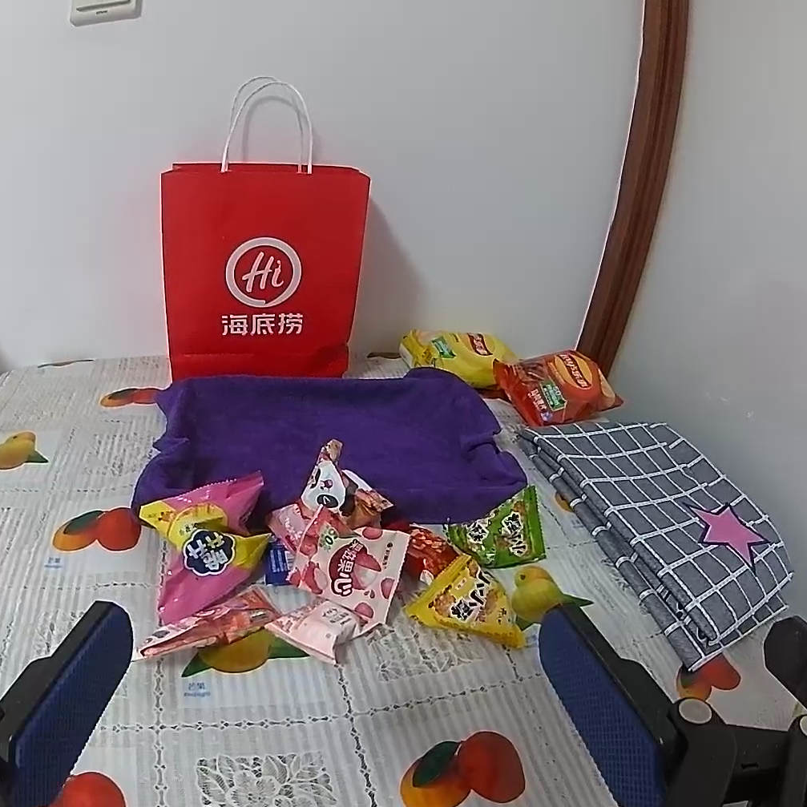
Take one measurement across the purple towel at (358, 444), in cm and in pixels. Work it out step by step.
Physical size ≈ 33.5 cm
Opposite edges: (155, 443), (496, 446)
Size in the image = √((496 − 155)² + (446 − 443)²) = 341 px
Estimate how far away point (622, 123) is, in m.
0.548
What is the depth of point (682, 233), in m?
0.563
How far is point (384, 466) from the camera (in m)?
0.498
